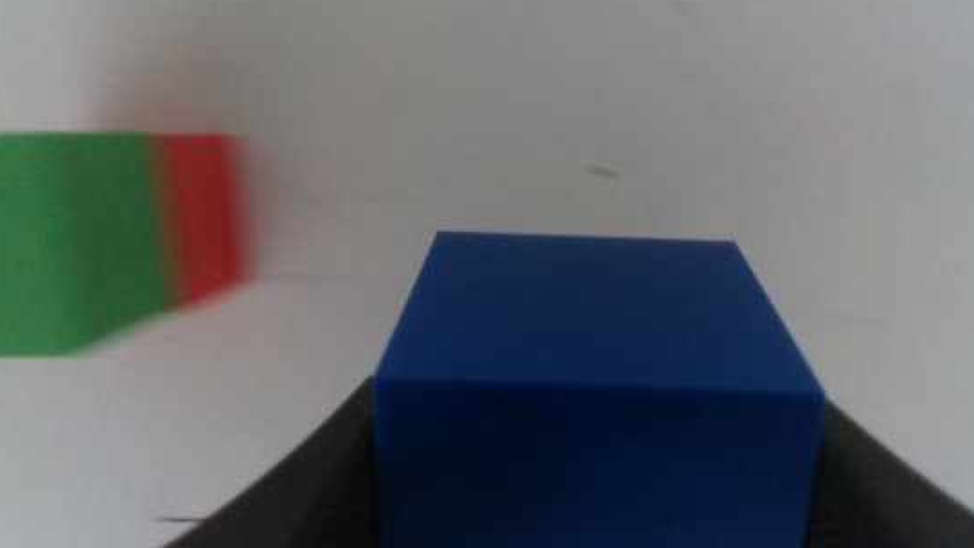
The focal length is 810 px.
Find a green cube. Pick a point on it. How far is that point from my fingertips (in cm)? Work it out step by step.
Where the fingertips would meet: pixel (583, 439), depth ≈ 11.9 cm
Green cube: pixel (53, 243), depth ≈ 17.1 cm
Forward = object depth - fingertip depth = 17.1 - 11.9 = 5.2 cm
Right of the fingertips ≈ -10.8 cm
Down from the fingertips ≈ -2.7 cm
Total distance = sqrt(forward^2 + right^2 + down^2) = sqrt(5.2^2 + (-10.8)^2 + (-2.7)^2) = 12.3 cm
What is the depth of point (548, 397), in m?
0.102
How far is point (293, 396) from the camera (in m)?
0.287
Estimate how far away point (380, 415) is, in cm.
10.3
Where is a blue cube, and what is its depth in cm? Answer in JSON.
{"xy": [595, 387], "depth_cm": 10.3}
